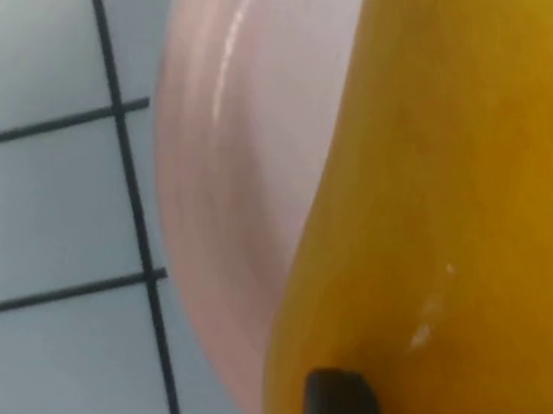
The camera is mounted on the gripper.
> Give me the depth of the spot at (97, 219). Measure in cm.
21.9 cm
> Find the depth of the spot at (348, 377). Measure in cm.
11.0 cm
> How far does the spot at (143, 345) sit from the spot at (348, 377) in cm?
11.3 cm
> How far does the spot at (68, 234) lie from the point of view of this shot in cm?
22.0 cm
